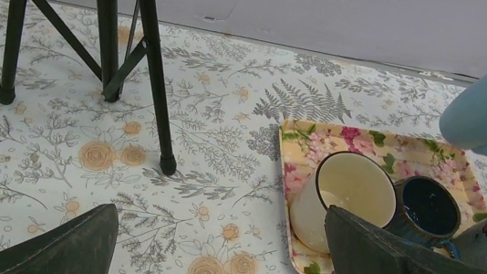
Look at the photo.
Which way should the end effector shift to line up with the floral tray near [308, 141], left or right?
Right
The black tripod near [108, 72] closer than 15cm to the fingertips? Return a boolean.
False
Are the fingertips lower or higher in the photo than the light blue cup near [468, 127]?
Lower
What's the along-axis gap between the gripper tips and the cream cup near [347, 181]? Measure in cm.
16.5cm
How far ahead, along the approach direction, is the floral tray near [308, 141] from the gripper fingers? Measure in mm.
261mm
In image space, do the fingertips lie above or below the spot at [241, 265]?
Above
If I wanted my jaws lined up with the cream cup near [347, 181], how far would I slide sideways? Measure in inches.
Right 5.3in
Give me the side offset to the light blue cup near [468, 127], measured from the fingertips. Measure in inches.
Right 11.1in
